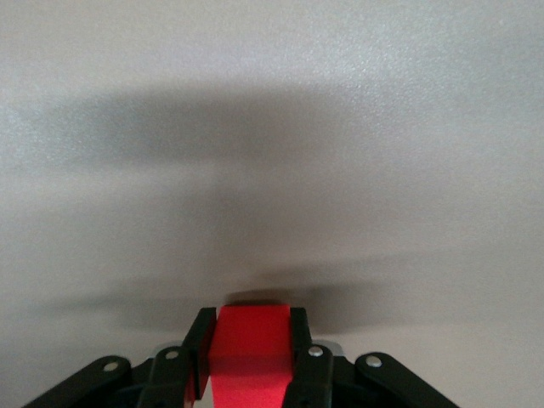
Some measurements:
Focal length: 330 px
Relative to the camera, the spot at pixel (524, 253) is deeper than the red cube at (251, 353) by 2.0 cm.
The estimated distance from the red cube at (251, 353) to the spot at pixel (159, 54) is 12.9 cm.
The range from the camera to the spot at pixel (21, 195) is 15.6 cm.
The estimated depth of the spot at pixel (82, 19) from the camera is 13.3 cm.
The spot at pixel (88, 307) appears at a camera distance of 17.2 cm.
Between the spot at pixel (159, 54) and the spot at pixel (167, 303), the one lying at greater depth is the spot at pixel (167, 303).
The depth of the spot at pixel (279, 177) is 14.9 cm.
